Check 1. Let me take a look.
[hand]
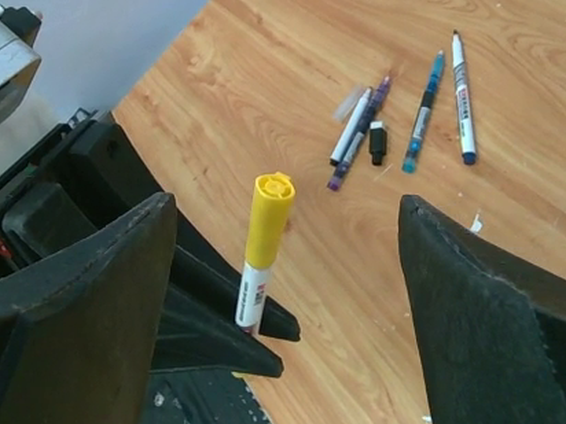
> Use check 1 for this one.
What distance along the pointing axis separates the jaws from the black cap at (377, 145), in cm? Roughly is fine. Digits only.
22
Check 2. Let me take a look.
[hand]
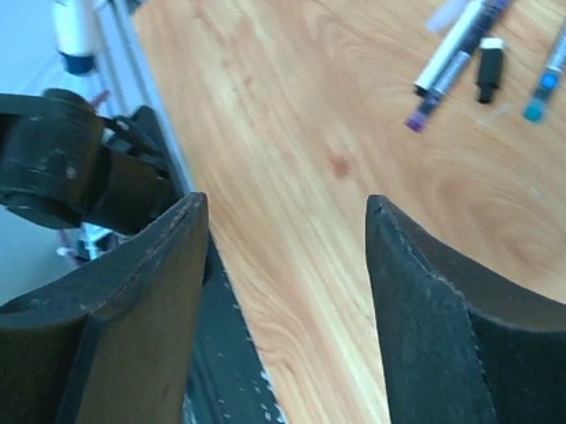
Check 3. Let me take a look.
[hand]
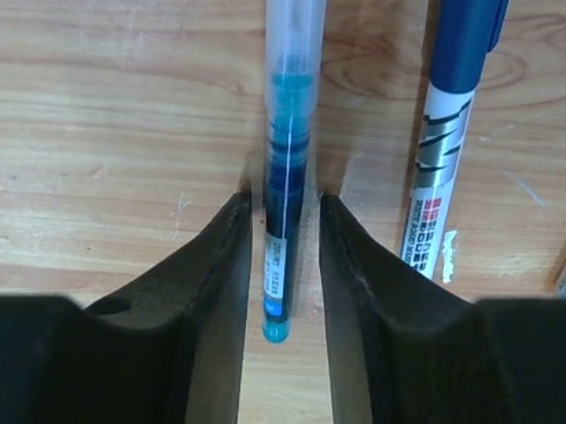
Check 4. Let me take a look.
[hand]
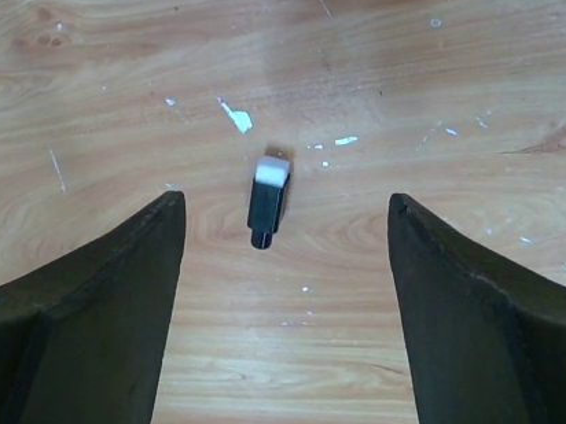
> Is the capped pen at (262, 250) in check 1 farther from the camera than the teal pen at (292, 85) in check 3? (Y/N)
Y.
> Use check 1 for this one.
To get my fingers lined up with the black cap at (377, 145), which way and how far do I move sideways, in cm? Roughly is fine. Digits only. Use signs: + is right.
8
